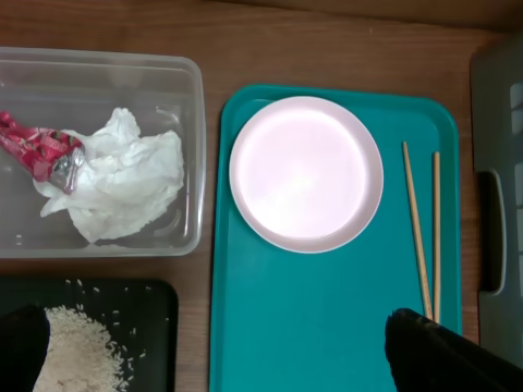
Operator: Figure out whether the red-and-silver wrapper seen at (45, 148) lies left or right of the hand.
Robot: Left, that's it.
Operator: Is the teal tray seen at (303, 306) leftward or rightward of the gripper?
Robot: I'm going with right.
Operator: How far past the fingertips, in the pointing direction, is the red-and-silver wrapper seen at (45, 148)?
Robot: Approx. 27.1 centimeters.
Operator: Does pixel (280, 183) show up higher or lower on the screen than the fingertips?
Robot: In the image, pixel (280, 183) appears higher than the fingertips.
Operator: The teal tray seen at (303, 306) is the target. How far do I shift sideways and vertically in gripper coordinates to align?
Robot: The in-plane displacement from the gripper axis to the teal tray seen at (303, 306) amounts to 10.0 centimeters right and 23.0 centimeters down.
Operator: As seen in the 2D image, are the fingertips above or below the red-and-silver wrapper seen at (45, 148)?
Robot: In the 2D image, the fingertips are below the red-and-silver wrapper seen at (45, 148).
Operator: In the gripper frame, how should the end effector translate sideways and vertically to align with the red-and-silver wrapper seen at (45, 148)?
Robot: Move the gripper 17.6 centimeters left and 4.1 centimeters down.
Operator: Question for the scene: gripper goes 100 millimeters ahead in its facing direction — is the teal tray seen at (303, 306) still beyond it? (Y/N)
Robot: Y
